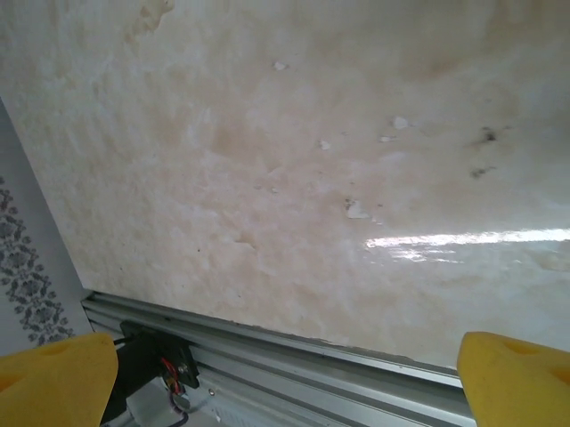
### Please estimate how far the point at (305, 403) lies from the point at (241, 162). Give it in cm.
22.3 cm

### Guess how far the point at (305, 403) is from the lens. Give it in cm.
31.6 cm

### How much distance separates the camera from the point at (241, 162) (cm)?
26.0 cm

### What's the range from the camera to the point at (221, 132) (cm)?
26.3 cm

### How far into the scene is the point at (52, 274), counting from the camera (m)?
0.691 m

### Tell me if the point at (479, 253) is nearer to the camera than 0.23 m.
yes

